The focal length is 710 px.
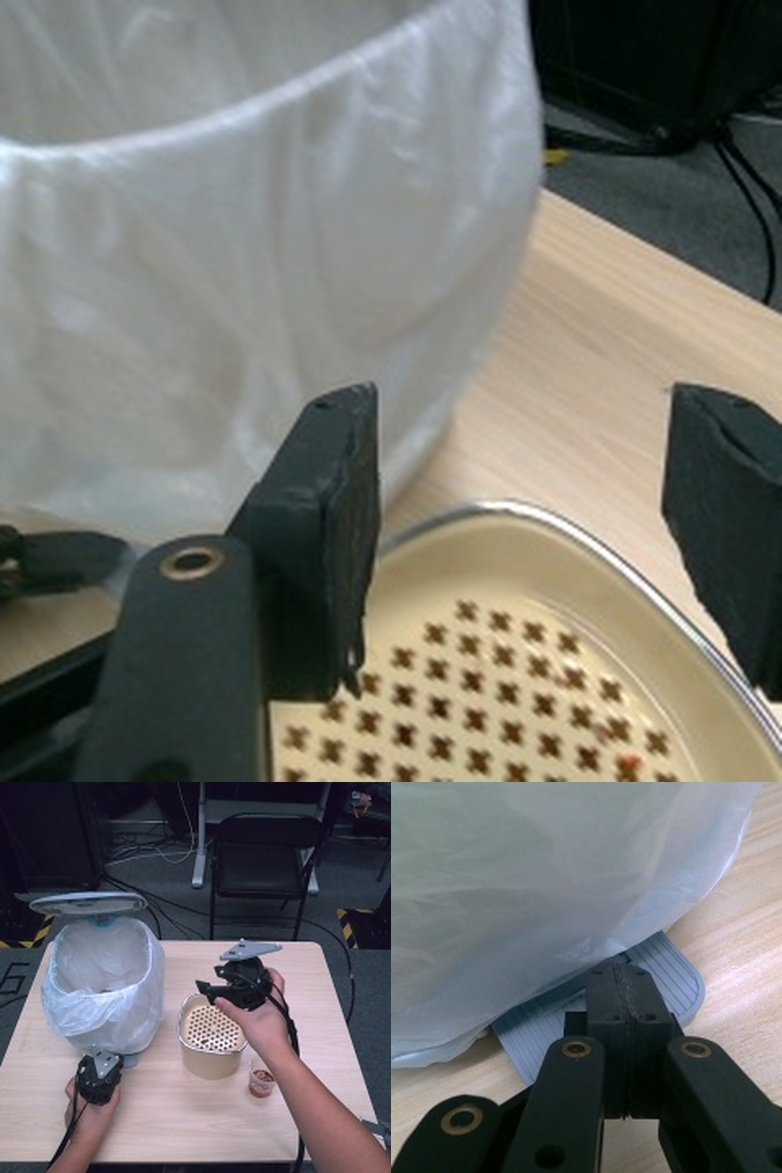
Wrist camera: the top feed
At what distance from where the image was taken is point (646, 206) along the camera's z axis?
1542mm

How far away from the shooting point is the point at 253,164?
0.173 meters

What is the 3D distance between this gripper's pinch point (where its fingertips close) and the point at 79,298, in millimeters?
125

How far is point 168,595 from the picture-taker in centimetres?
6.4

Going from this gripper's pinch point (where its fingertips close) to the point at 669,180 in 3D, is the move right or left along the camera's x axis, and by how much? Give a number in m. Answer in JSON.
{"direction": "right", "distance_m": 0.630}

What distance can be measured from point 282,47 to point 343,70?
0.170 m

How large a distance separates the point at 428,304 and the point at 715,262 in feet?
4.493

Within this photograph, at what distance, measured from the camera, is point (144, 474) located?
254mm

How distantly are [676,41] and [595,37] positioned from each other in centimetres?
19.6

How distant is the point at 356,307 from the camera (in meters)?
0.219

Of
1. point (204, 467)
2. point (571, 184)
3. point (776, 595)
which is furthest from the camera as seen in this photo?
point (571, 184)

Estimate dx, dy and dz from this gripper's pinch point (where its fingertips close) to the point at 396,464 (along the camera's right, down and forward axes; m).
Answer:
(-0.018, 0.023, 0.179)

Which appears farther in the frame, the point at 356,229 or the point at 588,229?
the point at 588,229

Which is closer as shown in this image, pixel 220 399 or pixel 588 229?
pixel 220 399

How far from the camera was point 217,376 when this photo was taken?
21.6 centimetres

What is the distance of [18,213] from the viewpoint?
0.538ft

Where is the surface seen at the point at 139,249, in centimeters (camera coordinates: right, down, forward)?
(-6.0, -3.4, 17.6)

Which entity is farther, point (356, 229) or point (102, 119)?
point (102, 119)

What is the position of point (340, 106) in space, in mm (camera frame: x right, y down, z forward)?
(-12, -72, 181)

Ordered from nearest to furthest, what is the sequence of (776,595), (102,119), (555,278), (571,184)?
1. (776,595)
2. (102,119)
3. (555,278)
4. (571,184)

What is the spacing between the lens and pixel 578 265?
491 mm

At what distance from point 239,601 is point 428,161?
16.7 cm

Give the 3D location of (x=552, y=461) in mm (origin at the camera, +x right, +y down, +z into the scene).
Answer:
(90, 39, 386)

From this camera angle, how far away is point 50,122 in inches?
12.42

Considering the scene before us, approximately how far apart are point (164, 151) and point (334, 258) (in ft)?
0.184

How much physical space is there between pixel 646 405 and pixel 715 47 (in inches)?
55.08

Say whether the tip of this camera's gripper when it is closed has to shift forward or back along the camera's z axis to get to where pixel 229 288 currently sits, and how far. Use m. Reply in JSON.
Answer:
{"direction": "forward", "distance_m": 0.081}
